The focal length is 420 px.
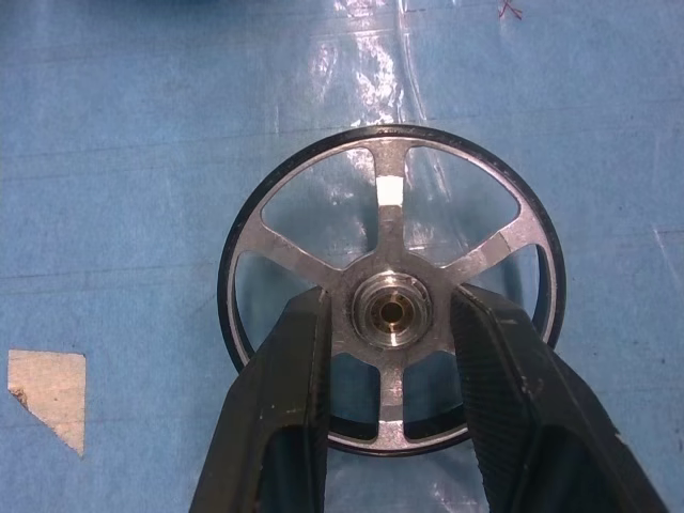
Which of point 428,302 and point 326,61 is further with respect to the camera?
point 326,61

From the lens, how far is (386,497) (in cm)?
11.2

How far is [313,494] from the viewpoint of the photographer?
7.0 centimetres

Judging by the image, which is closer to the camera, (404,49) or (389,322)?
(389,322)

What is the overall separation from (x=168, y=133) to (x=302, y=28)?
2.30 inches

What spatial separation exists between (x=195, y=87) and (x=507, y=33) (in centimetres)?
10.7

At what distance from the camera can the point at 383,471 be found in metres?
0.111

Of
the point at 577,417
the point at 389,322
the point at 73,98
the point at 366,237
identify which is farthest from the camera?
the point at 73,98

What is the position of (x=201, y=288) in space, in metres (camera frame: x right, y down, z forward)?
(-0.044, 0.010, 0.133)

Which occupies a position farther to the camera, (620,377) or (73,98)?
(73,98)

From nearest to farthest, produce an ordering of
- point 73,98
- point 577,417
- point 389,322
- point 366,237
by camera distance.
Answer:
1. point 577,417
2. point 389,322
3. point 366,237
4. point 73,98

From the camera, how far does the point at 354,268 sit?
104mm

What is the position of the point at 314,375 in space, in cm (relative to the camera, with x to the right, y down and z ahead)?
(-0.5, 1.9, 6.9)

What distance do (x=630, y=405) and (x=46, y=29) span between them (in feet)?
0.762

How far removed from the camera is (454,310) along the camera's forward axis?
96 millimetres

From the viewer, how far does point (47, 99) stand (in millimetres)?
148

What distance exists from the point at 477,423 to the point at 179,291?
0.096 meters

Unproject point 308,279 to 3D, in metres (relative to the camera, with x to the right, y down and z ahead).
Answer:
(-0.009, 0.006, 0.110)

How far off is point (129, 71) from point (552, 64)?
0.472ft

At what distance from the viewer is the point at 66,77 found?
149 millimetres

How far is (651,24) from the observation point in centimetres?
13.7

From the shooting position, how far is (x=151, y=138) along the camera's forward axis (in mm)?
144

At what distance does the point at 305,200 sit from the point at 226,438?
83 mm
